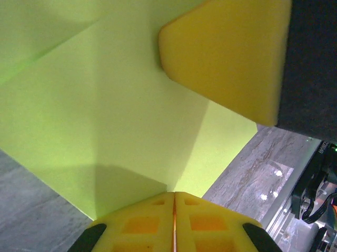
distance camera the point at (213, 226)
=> 7.0 centimetres
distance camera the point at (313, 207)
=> 27.2 centimetres
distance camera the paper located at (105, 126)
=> 6.4 centimetres
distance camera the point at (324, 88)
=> 4.2 centimetres
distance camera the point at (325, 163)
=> 28.5 centimetres
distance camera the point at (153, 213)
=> 7.1 centimetres
